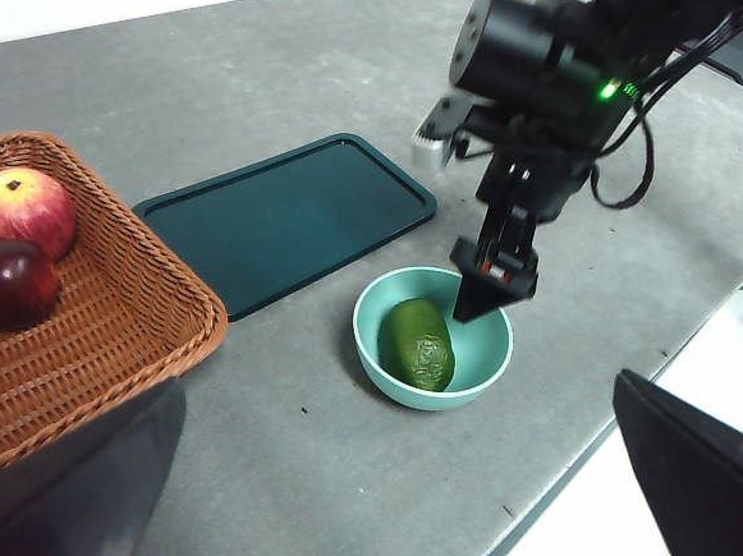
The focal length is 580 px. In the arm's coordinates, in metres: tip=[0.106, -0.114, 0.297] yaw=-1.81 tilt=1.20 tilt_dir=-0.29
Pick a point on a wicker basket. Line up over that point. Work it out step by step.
Wicker basket: pixel (125, 313)
Spot straight below the gripper: below the image
Error right in the image ~ -0.183 m
Error up in the image ~ 0.231 m
Image right, in the arm's axes = (cos(yaw), sin(yaw)) = (cos(-1.81), sin(-1.81)) = (-0.237, -0.972)
Image up, in the arm's axes = (-sin(yaw), cos(yaw)) = (0.972, -0.237)
Move = error right * image right + error up * image up = -0.183 * (-0.237, -0.972) + 0.231 * (0.972, -0.237) = (0.268, 0.123) m
New position = tip + move = (0.106, -0.114) + (0.268, 0.123) = (0.374, 0.009) m
Length of the move = sqrt(0.268**2 + 0.123**2) = 0.295 m
Already lined up (within 0.02 m)? 0.295 >= 0.02, so no
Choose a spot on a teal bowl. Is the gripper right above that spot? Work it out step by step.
Teal bowl: pixel (498, 349)
Spot straight below the gripper: below the image
Error right in the image ~ 0.101 m
Error up in the image ~ 0.205 m
Image right, in the arm's axes = (cos(yaw), sin(yaw)) = (cos(-1.81), sin(-1.81)) = (-0.237, -0.972)
Image up, in the arm's axes = (-sin(yaw), cos(yaw)) = (0.972, -0.237)
Move = error right * image right + error up * image up = 0.101 * (-0.237, -0.972) + 0.205 * (0.972, -0.237) = (0.175, -0.147) m
New position = tip + move = (0.106, -0.114) + (0.175, -0.147) = (0.281, -0.261) m
Length of the move = sqrt(0.175**2 + (-0.147)**2) = 0.229 m
Lined up (within 0.02 m)? 0.229 >= 0.02, so no
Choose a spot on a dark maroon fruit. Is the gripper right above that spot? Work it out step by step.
Dark maroon fruit: pixel (10, 286)
Spot straight below the gripper: below the image
Error right in the image ~ -0.242 m
Error up in the image ~ 0.207 m
Image right, in the arm's axes = (cos(yaw), sin(yaw)) = (cos(-1.81), sin(-1.81)) = (-0.237, -0.972)
Image up, in the arm's axes = (-sin(yaw), cos(yaw)) = (0.972, -0.237)
Move = error right * image right + error up * image up = -0.242 * (-0.237, -0.972) + 0.207 * (0.972, -0.237) = (0.259, 0.186) m
New position = tip + move = (0.106, -0.114) + (0.259, 0.186) = (0.365, 0.072) m
Length of the move = sqrt(0.259**2 + 0.186**2) = 0.319 m
Lined up (within 0.02 m)? 0.319 >= 0.02, so no
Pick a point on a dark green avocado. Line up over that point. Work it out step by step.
Dark green avocado: pixel (418, 343)
Spot straight below the gripper: below the image
Error right in the image ~ 0.041 m
Error up in the image ~ 0.200 m
Image right, in the arm's axes = (cos(yaw), sin(yaw)) = (cos(-1.81), sin(-1.81)) = (-0.237, -0.972)
Image up, in the arm's axes = (-sin(yaw), cos(yaw)) = (0.972, -0.237)
Move = error right * image right + error up * image up = 0.041 * (-0.237, -0.972) + 0.200 * (0.972, -0.237) = (0.185, -0.087) m
New position = tip + move = (0.106, -0.114) + (0.185, -0.087) = (0.291, -0.201) m
Length of the move = sqrt(0.185**2 + (-0.087)**2) = 0.204 m
Already lined up (within 0.02 m)? 0.204 >= 0.02, so no
